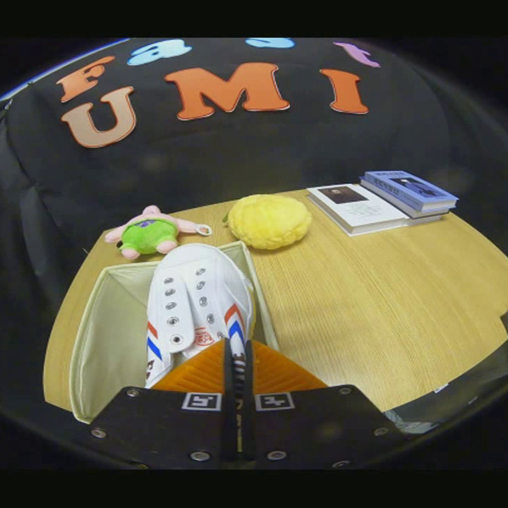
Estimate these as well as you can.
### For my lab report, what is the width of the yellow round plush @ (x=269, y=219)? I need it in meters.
0.162m, roughly.

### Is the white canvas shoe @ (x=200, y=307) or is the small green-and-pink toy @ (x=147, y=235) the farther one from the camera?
The small green-and-pink toy is further away.

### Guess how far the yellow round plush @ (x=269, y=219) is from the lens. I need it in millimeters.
Roughly 404mm from the viewpoint.

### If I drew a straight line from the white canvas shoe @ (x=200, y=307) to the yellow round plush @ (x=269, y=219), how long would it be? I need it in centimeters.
They're about 29.0cm apart.

